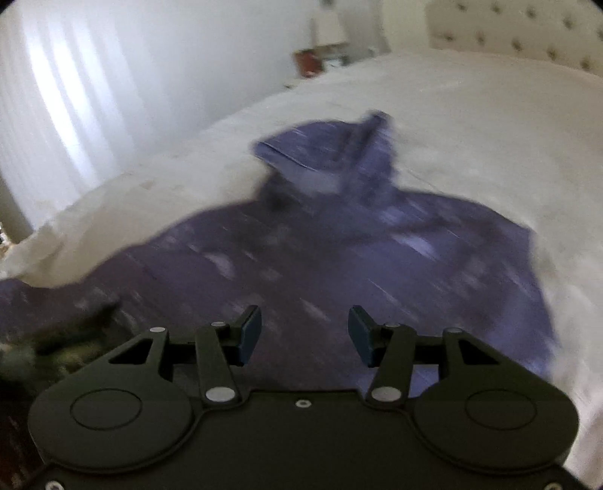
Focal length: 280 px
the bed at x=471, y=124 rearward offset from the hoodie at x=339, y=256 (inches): 5.5
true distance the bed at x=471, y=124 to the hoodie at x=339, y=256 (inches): 14.9
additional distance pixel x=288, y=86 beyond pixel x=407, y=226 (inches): 44.3
